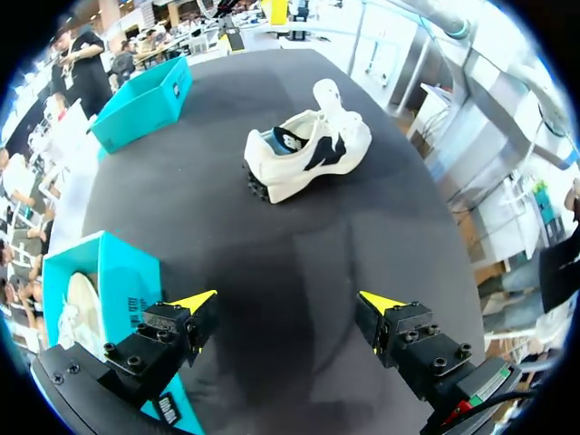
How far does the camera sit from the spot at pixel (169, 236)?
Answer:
30.8 cm
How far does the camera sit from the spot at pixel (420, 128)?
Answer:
96.9 cm
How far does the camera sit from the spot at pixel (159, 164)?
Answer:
37.9 cm
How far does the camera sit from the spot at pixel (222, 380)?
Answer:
21.2 cm
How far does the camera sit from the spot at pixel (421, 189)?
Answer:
36.4 cm
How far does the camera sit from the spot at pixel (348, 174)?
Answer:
37.0 cm
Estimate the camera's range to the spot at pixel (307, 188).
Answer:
35.2 cm
